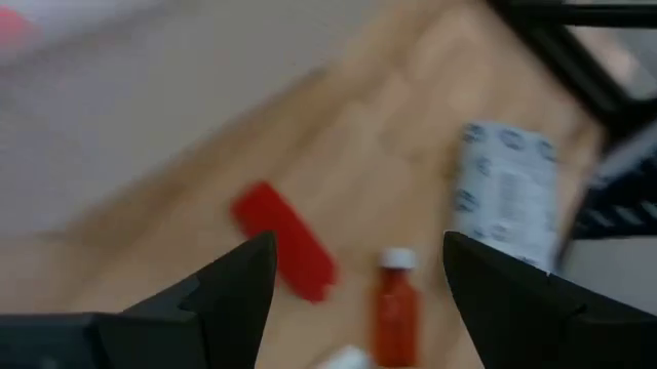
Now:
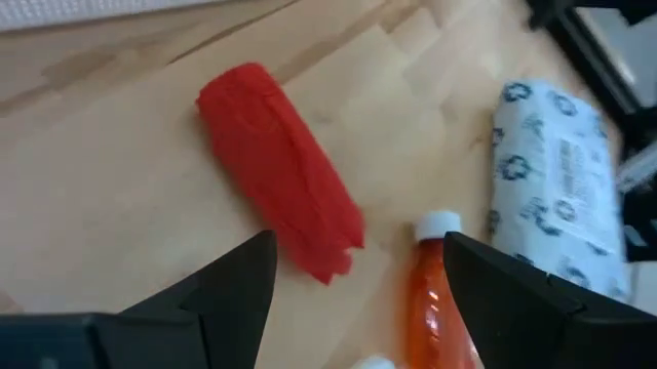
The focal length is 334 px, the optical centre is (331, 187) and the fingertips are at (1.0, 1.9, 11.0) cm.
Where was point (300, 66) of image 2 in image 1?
[291, 158]
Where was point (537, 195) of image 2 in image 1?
[477, 223]
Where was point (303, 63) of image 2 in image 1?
[294, 154]
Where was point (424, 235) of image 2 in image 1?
[387, 264]
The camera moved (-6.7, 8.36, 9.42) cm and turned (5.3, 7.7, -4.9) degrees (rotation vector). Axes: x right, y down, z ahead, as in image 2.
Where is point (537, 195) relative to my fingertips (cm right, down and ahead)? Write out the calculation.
Match in image 1: (477, 223)
Lens distortion: small
Corrected for the turn = (477, 223) rotated by (-5.3, -7.7, 4.9) degrees = (423, 262)
Disparity in x = 423 - 537 = -114 px
Pixels from centre = 423 - 331 = 92 px
Depth = (focal length * move right - pixels from centre * move ahead) / disparity = (334 * (-6.7) - 92 * 9.42) / (-114) = (-2237.8 - 866.64) / (-114) = -3104.44 / (-114) = 27.2 cm
Right of the camera: about 17.0 cm
Down from the camera: about 0.6 cm
From the fingertips = (right, down, depth) - fingertips = (17.0, 0.6, 27.2) - (1.0, 1.9, 11.0) = (16.0, -1.3, 16.2) cm
Would closing now pinch that exact spot? no
